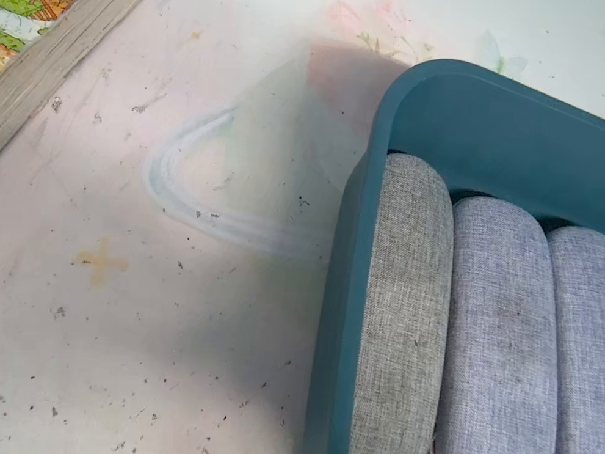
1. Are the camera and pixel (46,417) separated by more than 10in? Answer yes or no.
no
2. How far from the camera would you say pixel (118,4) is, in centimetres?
It's about 23.3cm away.
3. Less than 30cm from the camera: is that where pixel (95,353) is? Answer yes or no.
yes
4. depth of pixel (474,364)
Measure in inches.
Estimated at 8.0in.
